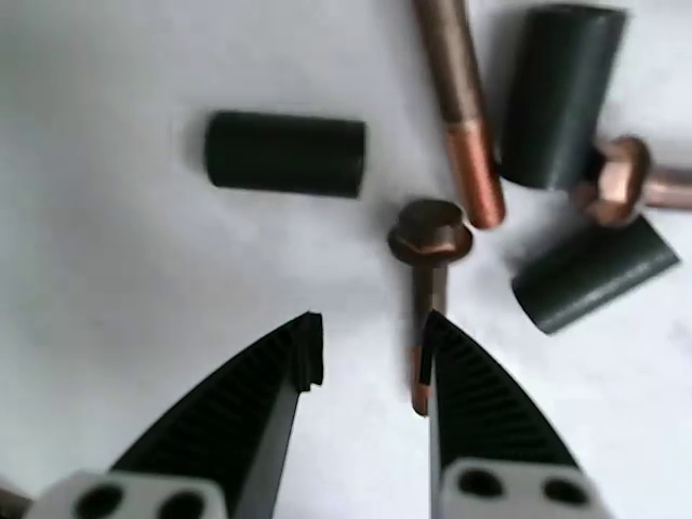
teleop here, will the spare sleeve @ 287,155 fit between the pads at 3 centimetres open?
yes
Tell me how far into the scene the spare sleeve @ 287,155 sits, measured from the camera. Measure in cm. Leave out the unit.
11.6
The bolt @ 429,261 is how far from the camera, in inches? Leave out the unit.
5.0
